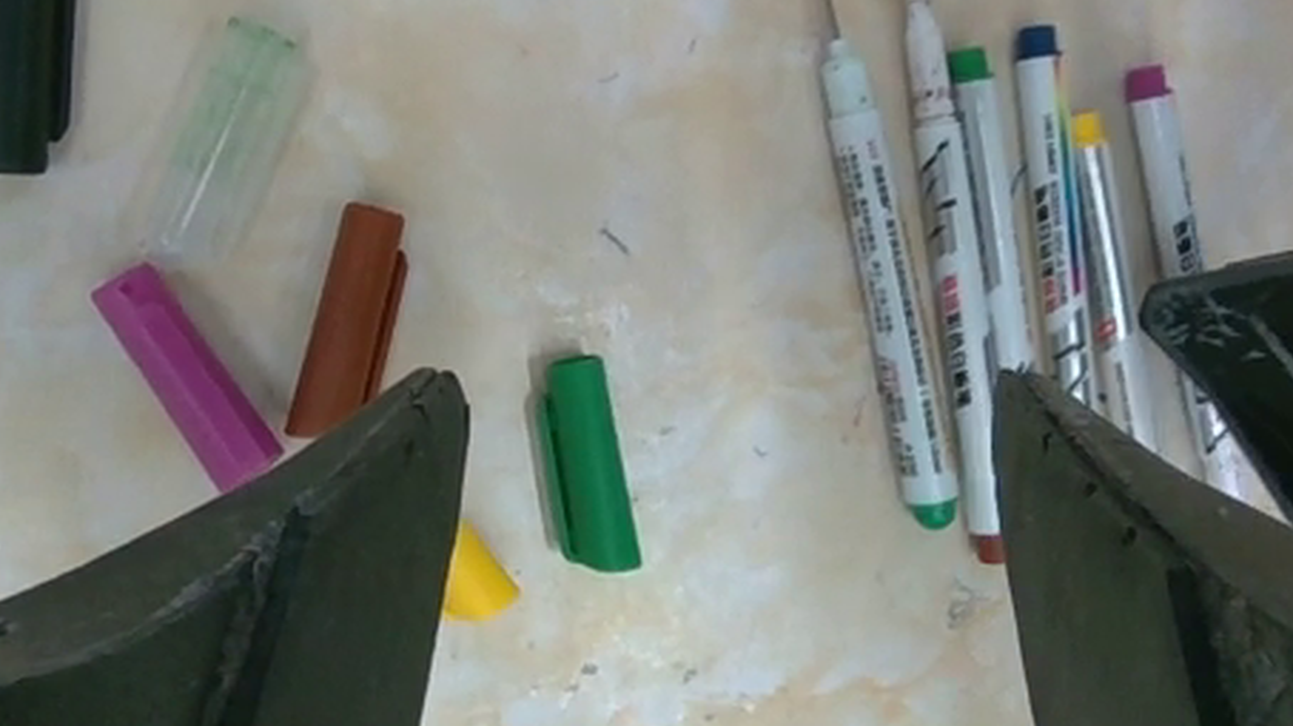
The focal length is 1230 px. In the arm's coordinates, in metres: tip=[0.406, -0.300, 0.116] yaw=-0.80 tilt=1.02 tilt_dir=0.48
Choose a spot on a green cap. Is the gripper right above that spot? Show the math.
Green cap: at (576, 408)
Going straight down, the gripper lands at: (511, 385)
Error right in the picture ≈ 0.011 m
Error up in the picture ≈ -0.005 m
Picture right, in the arm's axes = (cos(yaw), sin(yaw)) = (cos(-0.80), sin(-0.80)) = (0.697, -0.717)
Picture up, in the arm's axes = (-sin(yaw), cos(yaw)) = (0.717, 0.697)
Move = error right × picture right + error up × picture up = 0.011 × (0.697, -0.717) + (-0.005) × (0.717, 0.697) = (0.004, -0.011) m
Target = tip + move = (0.406, -0.300) + (0.004, -0.011) = (0.410, -0.311) m
Distance to move = √(0.004² + (-0.011)²) = 0.012 m
Lined up (within 0.02 m)? 0.012 < 0.02, so yes
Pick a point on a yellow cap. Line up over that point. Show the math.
Yellow cap: at (482, 587)
Going straight down, the gripper lands at: (511, 385)
Error right in the picture ≈ -0.007 m
Error up in the picture ≈ -0.037 m
Picture right, in the arm's axes = (cos(yaw), sin(yaw)) = (cos(-0.80), sin(-0.80)) = (0.697, -0.717)
Picture up, in the arm's axes = (-sin(yaw), cos(yaw)) = (0.717, 0.697)
Move = error right × picture right + error up × picture up = -0.007 × (0.697, -0.717) + (-0.037) × (0.717, 0.697) = (-0.031, -0.021) m
Target = tip + move = (0.406, -0.300) + (-0.031, -0.021) = (0.375, -0.321) m
Distance to move = √((-0.031)² + (-0.021)²) = 0.037 m
Lined up before the move (within 0.02 m)? 0.037 ≥ 0.02, so no
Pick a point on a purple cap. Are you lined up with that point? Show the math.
Purple cap: at (215, 417)
Going straight down, the gripper lands at: (511, 385)
Error right in the picture ≈ -0.054 m
Error up in the picture ≈ -0.005 m
Picture right, in the arm's axes = (cos(yaw), sin(yaw)) = (cos(-0.80), sin(-0.80)) = (0.697, -0.717)
Picture up, in the arm's axes = (-sin(yaw), cos(yaw)) = (0.717, 0.697)
Move = error right × picture right + error up × picture up = -0.054 × (0.697, -0.717) + (-0.005) × (0.717, 0.697) = (-0.041, 0.035) m
Target = tip + move = (0.406, -0.300) + (-0.041, 0.035) = (0.365, -0.265) m
Distance to move = √((-0.041)² + 0.035²) = 0.054 m
Lined up (within 0.02 m)? 0.054 ≥ 0.02, so no
